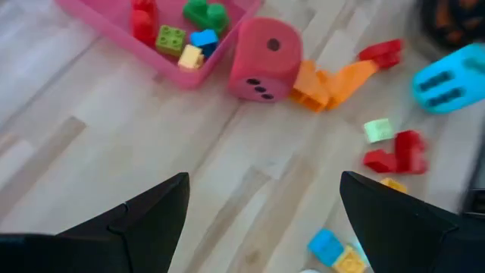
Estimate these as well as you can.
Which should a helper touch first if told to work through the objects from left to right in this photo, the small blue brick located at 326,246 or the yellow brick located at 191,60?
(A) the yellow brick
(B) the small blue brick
A
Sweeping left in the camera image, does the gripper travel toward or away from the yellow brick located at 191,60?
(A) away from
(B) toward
B
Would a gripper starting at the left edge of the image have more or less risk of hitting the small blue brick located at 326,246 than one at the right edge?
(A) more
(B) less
B
